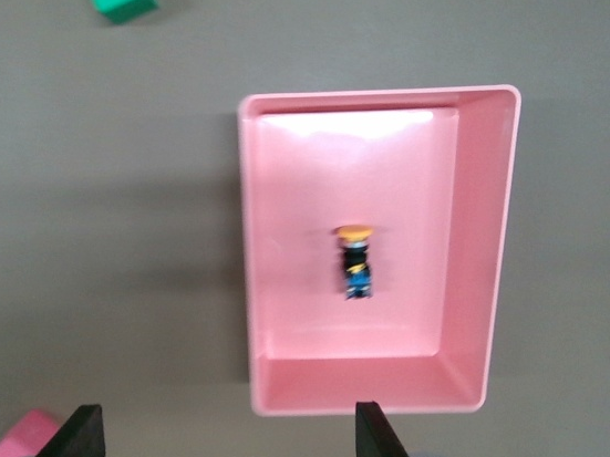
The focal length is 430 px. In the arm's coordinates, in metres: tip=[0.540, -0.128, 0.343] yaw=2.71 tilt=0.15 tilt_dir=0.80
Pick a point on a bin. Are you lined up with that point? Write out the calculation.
Bin: pixel (250, 262)
Going straight down, the gripper lands at: (261, 228)
Error right in the picture: about -0.008 m
Error up in the picture: about -0.017 m
Picture right, in the arm's axes = (cos(yaw), sin(yaw)) = (cos(2.71), sin(2.71)) = (-0.908, 0.418)
Picture up, in the arm's axes = (-sin(yaw), cos(yaw)) = (-0.418, -0.908)
Move = error right * picture right + error up * picture up = -0.008 * (-0.908, 0.418) + (-0.017) * (-0.418, -0.908) = (0.014, 0.012) m
Target = tip + move = (0.540, -0.128) + (0.014, 0.012) = (0.554, -0.116) m
Length of the move = sqrt(0.014^2 + 0.012^2) = 0.018 m
Lined up (within 0.02 m)? 0.018 < 0.02, so yes
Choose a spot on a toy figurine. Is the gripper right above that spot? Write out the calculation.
Toy figurine: pixel (354, 260)
Going straight down, the gripper lands at: (261, 228)
Error right in the picture: about 0.106 m
Error up in the picture: about -0.031 m
Picture right, in the arm's axes = (cos(yaw), sin(yaw)) = (cos(2.71), sin(2.71)) = (-0.908, 0.418)
Picture up, in the arm's axes = (-sin(yaw), cos(yaw)) = (-0.418, -0.908)
Move = error right * picture right + error up * picture up = 0.106 * (-0.908, 0.418) + (-0.031) * (-0.418, -0.908) = (-0.083, 0.072) m
Target = tip + move = (0.540, -0.128) + (-0.083, 0.072) = (0.457, -0.056) m
Length of the move = sqrt((-0.083)^2 + 0.072^2) = 0.110 m
Lined up (within 0.02 m)? 0.110 >= 0.02, so no
